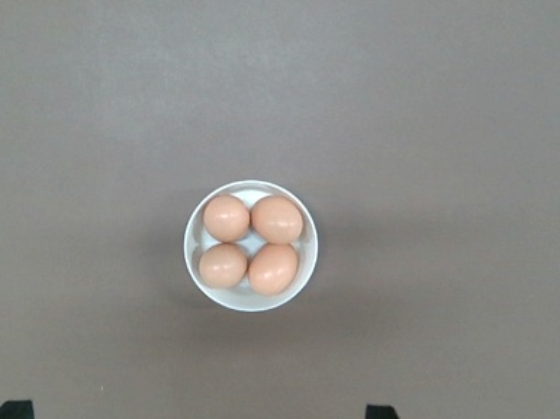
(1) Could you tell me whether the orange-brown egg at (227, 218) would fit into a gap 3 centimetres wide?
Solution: no
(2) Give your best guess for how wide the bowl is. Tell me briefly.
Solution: Looks like 12.0 centimetres.
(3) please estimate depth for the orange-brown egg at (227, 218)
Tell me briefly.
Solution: Around 49.5 centimetres.
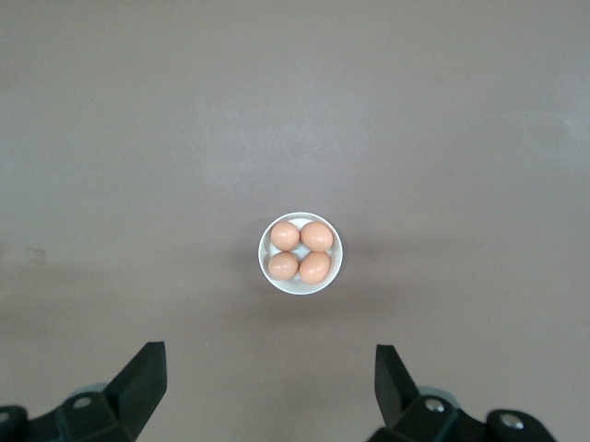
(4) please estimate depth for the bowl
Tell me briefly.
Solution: Around 52.4 centimetres.
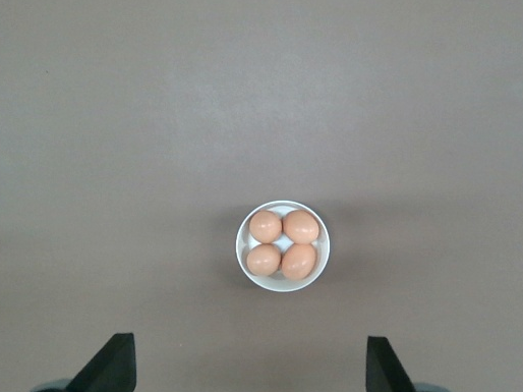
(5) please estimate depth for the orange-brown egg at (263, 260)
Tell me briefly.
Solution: Around 50.4 centimetres.
